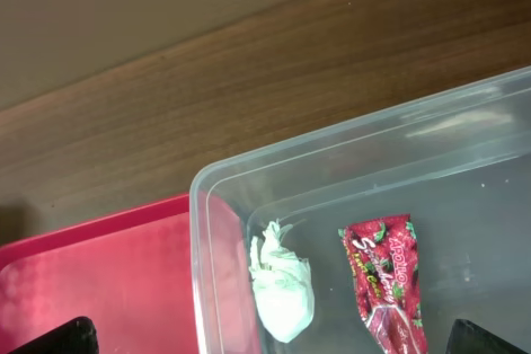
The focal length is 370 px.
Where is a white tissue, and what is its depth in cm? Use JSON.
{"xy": [279, 270], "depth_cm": 27.4}
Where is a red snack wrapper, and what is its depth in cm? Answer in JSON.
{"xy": [379, 240], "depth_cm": 28.2}
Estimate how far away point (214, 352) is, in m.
0.20
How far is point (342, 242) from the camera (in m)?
0.30
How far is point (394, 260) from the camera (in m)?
0.28
